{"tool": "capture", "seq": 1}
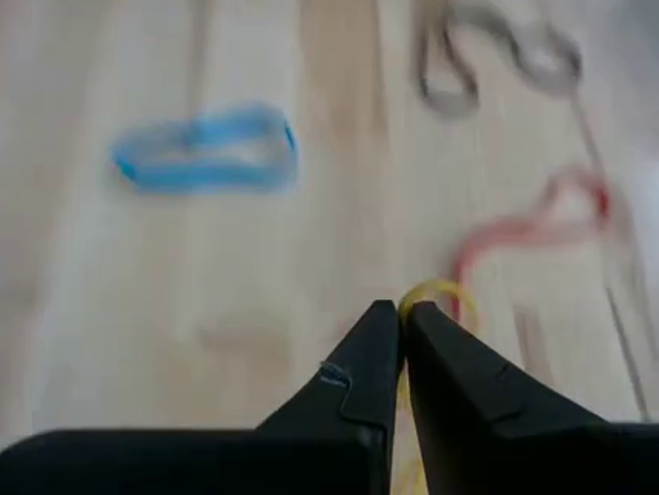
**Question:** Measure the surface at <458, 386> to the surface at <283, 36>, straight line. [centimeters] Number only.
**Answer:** 23.6

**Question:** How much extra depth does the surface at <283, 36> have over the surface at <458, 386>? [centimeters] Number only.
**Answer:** 19.2

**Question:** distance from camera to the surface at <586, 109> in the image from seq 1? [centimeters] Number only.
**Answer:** 25.5

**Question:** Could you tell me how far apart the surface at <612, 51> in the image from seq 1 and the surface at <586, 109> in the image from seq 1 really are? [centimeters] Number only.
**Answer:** 5.5

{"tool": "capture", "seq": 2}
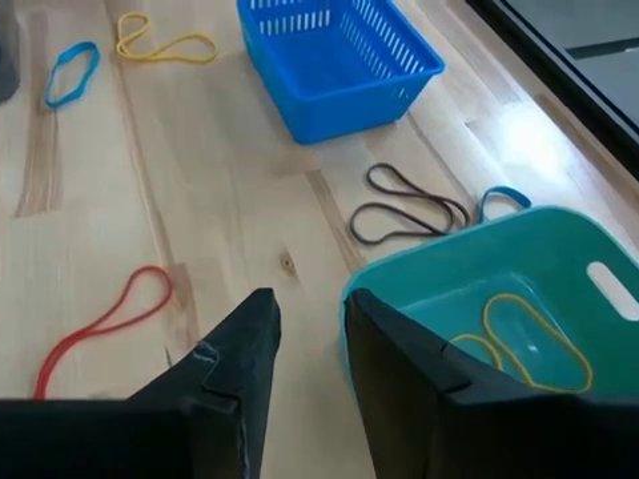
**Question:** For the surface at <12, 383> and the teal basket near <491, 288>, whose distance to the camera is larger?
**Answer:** teal basket near <491, 288>

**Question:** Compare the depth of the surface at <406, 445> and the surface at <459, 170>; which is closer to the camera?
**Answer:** surface at <406, 445>

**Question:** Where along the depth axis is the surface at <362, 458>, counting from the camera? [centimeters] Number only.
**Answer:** 22.1

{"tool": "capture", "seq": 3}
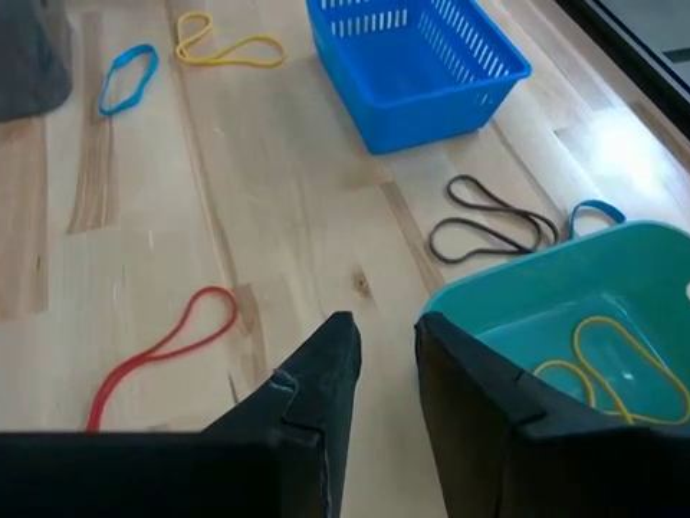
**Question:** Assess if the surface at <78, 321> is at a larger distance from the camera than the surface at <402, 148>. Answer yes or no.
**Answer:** no

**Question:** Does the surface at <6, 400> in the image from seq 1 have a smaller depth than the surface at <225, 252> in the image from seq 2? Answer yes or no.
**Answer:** yes

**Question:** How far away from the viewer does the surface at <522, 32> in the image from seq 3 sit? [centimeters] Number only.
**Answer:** 40.6

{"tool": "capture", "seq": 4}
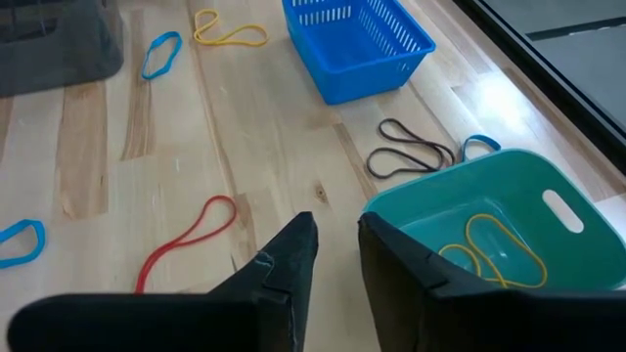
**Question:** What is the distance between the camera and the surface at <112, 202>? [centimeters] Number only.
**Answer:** 26.0

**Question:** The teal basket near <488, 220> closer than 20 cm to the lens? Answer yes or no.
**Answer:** no

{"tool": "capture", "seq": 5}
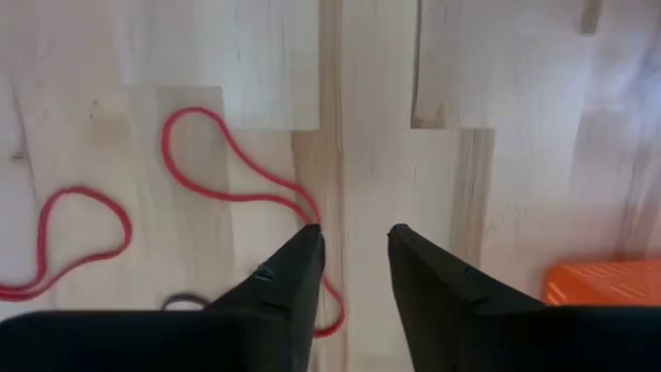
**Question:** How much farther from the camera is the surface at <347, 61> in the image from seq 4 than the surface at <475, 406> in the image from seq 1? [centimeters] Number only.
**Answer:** 29.6

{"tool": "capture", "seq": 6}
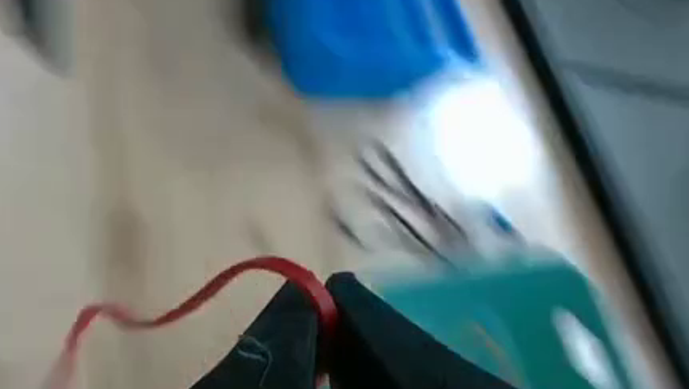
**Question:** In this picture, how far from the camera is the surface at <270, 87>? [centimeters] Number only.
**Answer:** 31.1

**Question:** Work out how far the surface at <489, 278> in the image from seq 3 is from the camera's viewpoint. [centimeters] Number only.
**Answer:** 21.3

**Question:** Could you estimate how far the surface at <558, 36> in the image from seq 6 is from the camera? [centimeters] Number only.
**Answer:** 235.0

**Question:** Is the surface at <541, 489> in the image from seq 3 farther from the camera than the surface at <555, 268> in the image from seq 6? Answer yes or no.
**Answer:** no

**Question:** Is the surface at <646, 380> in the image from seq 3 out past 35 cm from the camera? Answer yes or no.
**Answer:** no

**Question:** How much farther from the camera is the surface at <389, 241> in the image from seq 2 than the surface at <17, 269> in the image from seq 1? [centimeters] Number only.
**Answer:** 9.8

